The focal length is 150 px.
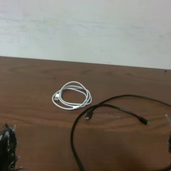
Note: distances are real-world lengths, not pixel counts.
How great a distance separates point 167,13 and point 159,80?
234 millimetres

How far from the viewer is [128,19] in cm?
53.6

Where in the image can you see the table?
(129, 105)

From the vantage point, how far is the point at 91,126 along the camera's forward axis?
33.0 cm

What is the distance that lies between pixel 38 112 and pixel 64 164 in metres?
0.143

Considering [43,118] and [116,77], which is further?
[116,77]

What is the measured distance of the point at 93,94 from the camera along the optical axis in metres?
0.433

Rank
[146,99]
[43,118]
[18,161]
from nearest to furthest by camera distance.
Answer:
[18,161]
[43,118]
[146,99]

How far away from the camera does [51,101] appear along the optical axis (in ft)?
1.295

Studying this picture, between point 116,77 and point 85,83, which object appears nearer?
point 85,83

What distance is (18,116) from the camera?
13.46 inches

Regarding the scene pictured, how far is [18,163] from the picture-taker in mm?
251

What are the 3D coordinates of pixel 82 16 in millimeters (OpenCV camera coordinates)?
(-8, -237, 530)

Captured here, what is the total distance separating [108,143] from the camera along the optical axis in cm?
29.5

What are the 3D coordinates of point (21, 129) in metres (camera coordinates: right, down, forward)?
(-0.127, 0.088, 0.309)

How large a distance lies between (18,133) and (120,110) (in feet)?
0.766

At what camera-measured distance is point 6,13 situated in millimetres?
528

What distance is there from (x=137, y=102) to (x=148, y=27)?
0.303m
